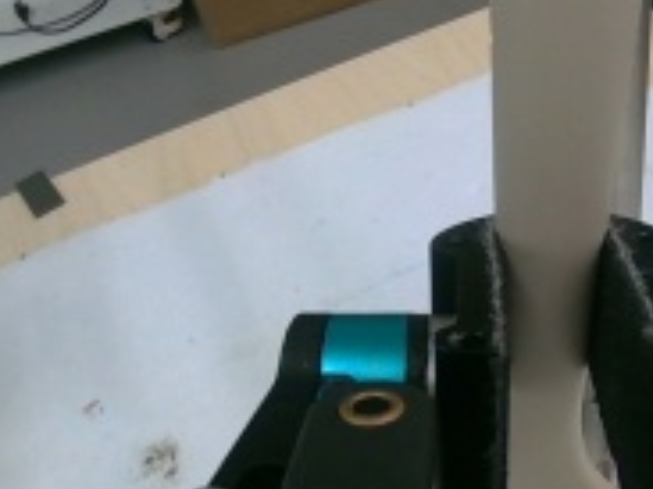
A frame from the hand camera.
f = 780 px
Which of the point at (x=108, y=137) and the point at (x=533, y=87) is at the greater distance from the camera? Reply in plain English.
Answer:
The point at (x=108, y=137) is the more distant one.
Estimate the extra distance from the camera to the point at (x=397, y=101) compared with the point at (x=401, y=223). Answer in cm. Reply in plain English.
Answer:
by 10.6cm
From the camera, how far is the point at (x=144, y=126)? Answer in cm. Reply in plain English.
Answer:
Roughly 175.5cm from the viewpoint.
Please compute the straight-line distance between the point at (x=569, y=48) and the point at (x=401, y=223). Answer in cm. Reply in plain English.
Answer:
Around 35.0cm, point to point.
From the point at (x=108, y=137), how far is the point at (x=397, y=101)? Answer in cm. Reply in plain English.
Answer:
132.2cm or so.
